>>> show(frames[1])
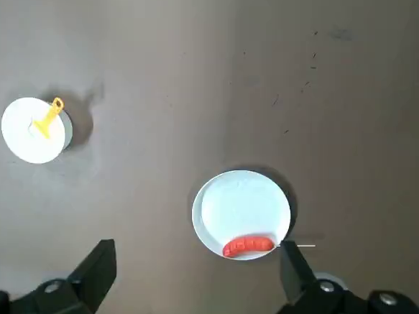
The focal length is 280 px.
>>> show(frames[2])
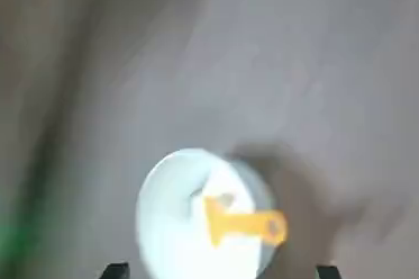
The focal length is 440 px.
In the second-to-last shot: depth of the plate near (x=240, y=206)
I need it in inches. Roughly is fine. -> 21 in.
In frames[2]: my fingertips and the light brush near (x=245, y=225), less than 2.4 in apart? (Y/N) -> N.
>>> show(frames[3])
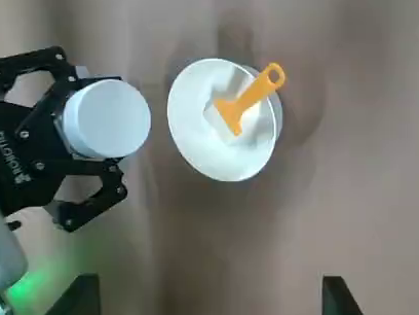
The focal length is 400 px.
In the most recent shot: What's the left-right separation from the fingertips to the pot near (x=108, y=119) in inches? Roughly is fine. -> 3 in left.
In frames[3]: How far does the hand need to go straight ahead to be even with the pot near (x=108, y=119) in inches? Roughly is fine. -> 5 in.
